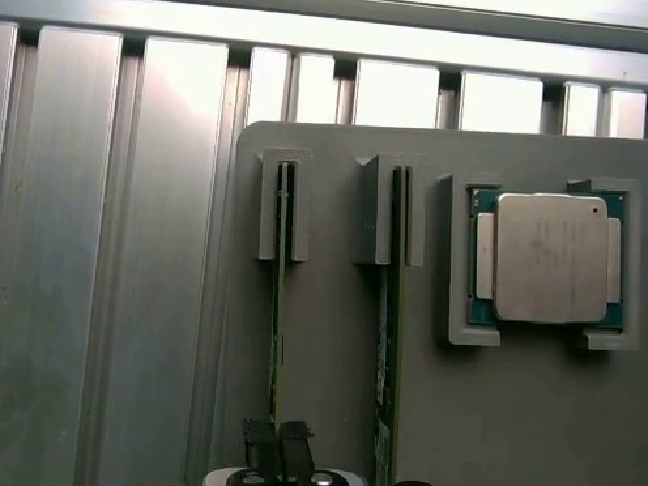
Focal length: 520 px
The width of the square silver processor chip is 3.7cm.
